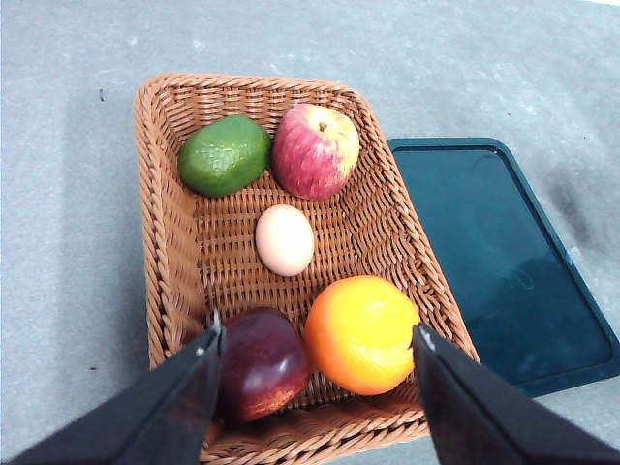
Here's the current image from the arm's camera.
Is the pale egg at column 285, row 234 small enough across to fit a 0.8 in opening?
no
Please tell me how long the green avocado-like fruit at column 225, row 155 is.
3.0 in
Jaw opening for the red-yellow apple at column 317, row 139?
2.6 in
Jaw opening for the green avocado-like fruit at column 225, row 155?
2.1 in
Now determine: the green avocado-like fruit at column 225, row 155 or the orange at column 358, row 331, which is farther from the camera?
the green avocado-like fruit
